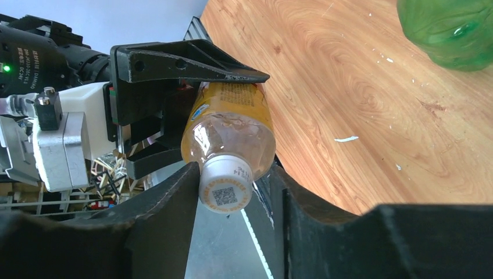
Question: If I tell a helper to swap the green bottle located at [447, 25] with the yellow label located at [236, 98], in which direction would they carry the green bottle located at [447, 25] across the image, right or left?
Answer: left

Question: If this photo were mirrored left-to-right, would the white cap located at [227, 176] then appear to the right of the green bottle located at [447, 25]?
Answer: yes

